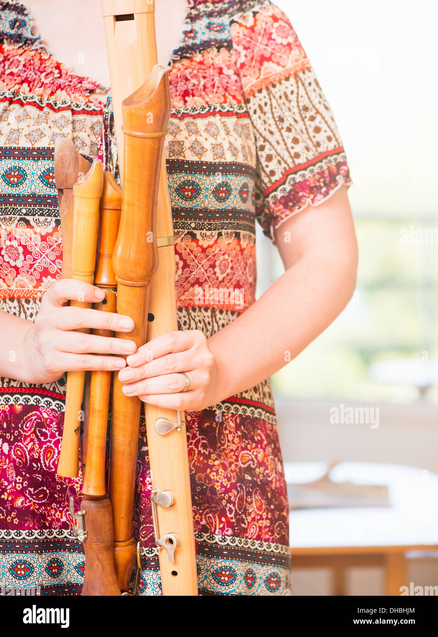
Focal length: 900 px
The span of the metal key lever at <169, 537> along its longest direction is 80 mm.
